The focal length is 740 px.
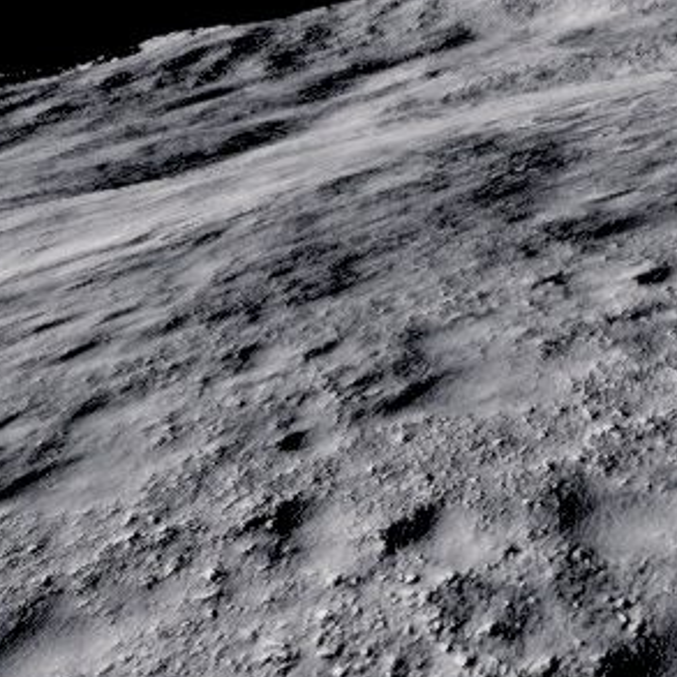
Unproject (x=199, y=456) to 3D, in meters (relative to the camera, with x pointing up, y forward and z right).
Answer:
(-1.16, 7.10, -1.37)

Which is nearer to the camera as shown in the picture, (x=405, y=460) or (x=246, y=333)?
(x=405, y=460)

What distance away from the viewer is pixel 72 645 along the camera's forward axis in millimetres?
4658

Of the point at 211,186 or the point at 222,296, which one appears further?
the point at 211,186

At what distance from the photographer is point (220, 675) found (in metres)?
4.21

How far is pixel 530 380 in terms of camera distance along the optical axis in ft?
24.7

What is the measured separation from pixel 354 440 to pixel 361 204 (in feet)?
37.2

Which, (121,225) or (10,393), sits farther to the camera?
(121,225)

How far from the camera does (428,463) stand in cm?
631

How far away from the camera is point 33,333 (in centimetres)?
1230

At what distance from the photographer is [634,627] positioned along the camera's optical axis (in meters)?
4.21

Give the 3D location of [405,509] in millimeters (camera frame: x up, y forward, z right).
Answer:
(-1336, 5687, 514)

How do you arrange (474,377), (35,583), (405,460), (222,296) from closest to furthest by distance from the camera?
(35,583) < (405,460) < (474,377) < (222,296)

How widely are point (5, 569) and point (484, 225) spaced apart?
10.2 meters

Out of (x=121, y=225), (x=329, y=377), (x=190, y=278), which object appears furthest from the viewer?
(x=121, y=225)

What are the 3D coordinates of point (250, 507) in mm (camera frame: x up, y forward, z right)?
(-1421, 6055, -744)

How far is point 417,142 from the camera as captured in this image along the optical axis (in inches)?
1078

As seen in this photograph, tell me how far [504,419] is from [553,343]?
5.83 ft

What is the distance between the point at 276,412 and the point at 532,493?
3.03 metres

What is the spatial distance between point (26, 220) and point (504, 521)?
2549 centimetres

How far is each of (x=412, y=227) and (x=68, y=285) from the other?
6983mm

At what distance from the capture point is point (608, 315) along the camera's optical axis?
879 centimetres

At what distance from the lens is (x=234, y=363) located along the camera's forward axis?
9.37 m
